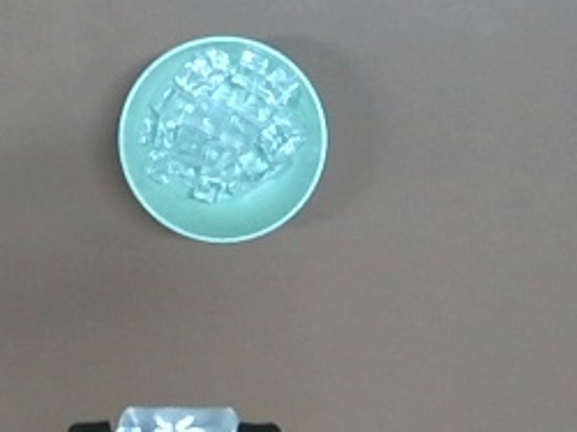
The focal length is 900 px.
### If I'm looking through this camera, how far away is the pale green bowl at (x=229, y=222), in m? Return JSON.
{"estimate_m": 0.603}

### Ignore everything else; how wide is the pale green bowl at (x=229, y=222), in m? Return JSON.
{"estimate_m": 0.136}

